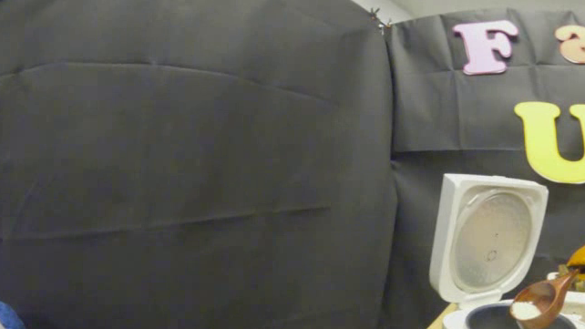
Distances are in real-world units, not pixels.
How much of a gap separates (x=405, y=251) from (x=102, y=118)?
44.75 inches

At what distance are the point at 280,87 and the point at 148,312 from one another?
77.8 centimetres

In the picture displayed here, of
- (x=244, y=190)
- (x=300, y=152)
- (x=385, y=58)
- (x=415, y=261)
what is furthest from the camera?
(x=385, y=58)

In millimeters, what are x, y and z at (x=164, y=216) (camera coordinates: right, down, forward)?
(-290, 118, 600)

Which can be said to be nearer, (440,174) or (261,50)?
(261,50)

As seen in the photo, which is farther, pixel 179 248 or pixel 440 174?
pixel 440 174

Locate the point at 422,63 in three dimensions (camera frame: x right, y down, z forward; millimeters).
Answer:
(569, -565, 1184)

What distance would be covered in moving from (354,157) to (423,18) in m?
0.962

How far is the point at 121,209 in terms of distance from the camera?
0.541 metres

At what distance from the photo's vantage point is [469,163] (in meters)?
0.942

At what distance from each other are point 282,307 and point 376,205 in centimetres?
57.4

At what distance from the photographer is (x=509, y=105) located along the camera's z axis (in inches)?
33.77

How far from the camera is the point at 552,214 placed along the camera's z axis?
0.669 metres

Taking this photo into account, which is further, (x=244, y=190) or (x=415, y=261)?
(x=415, y=261)

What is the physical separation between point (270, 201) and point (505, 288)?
0.642 m

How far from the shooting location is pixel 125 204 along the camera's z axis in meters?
0.546

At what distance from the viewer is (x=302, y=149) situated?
899 mm

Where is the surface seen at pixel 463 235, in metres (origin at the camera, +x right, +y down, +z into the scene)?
(0.291, 0.124, 0.418)

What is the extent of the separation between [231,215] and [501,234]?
614mm

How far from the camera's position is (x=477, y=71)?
3.223 ft

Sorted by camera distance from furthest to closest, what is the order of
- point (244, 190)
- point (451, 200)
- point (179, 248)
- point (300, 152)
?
1. point (300, 152)
2. point (244, 190)
3. point (179, 248)
4. point (451, 200)

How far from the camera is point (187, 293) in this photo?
23.44 inches

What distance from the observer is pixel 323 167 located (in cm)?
94.0
